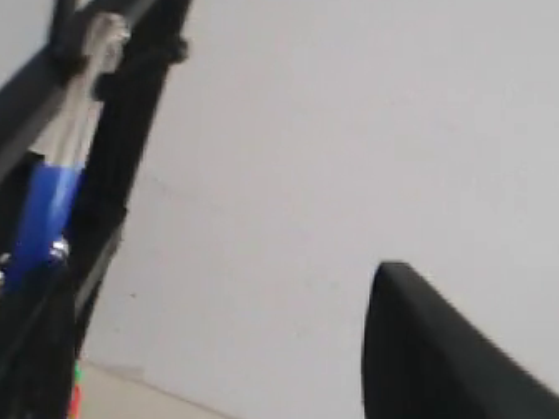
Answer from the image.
The point at (215,406) has a depth from the camera of 532 mm.
The point at (2,401) has a depth from the camera of 81 mm.
The point at (426,87) has a depth from the camera of 370 mm.
The point at (125,128) has a depth from the camera of 341 mm.
The point at (348,221) has a depth from the camera of 426 mm.
The point at (69,2) has a depth from the camera of 146 mm.
Taking depth into account, the point at (19,108) and the point at (69,2) are 28 mm apart.
